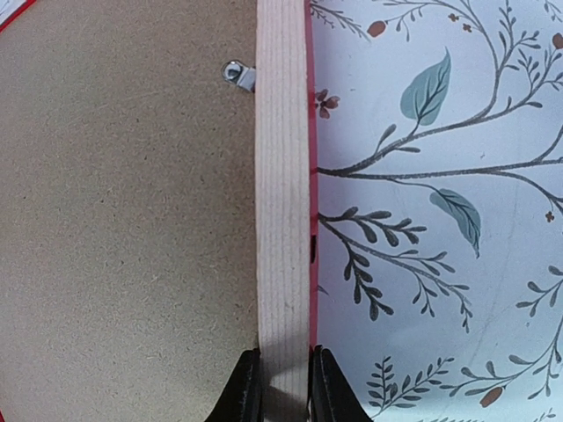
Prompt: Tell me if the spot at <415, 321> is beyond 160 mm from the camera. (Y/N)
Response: N

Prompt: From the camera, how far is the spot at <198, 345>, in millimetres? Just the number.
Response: 112

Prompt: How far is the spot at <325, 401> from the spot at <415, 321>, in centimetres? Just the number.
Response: 4.6

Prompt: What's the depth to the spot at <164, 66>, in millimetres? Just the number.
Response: 115

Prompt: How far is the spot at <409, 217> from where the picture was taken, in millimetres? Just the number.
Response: 94

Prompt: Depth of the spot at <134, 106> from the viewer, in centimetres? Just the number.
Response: 11.8

